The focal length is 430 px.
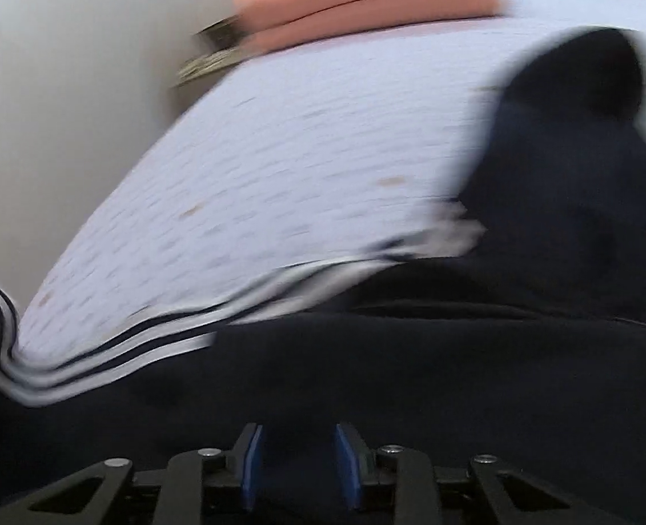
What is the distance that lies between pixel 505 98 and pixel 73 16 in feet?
4.806

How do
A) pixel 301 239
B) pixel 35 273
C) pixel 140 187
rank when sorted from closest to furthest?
1. pixel 301 239
2. pixel 140 187
3. pixel 35 273

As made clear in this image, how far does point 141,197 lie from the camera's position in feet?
1.867

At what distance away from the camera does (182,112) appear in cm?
164.2

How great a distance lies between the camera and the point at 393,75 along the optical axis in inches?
24.13

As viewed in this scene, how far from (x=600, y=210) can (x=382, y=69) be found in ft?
1.565

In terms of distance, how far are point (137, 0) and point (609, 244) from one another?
1.808 metres

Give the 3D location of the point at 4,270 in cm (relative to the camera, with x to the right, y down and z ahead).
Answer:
(-89.4, -1.5, 95.2)

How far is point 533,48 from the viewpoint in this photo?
1.928 feet

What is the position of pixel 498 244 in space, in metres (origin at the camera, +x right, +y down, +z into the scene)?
(0.118, -0.015, 0.270)

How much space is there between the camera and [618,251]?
24.2 centimetres

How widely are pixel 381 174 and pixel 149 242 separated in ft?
0.891

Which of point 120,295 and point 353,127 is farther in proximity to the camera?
point 353,127

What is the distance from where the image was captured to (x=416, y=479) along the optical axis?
7.8 cm

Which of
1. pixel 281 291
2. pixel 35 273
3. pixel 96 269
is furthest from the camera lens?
pixel 35 273

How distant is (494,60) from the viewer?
0.576m

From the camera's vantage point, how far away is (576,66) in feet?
1.176

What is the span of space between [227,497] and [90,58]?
158.3cm

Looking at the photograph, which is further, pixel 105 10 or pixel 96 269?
pixel 105 10

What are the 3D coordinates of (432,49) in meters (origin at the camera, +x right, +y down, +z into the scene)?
(0.195, -0.386, 0.673)

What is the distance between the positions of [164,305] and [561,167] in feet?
1.206

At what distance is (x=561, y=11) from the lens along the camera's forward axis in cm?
74.8

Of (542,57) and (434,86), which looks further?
(434,86)
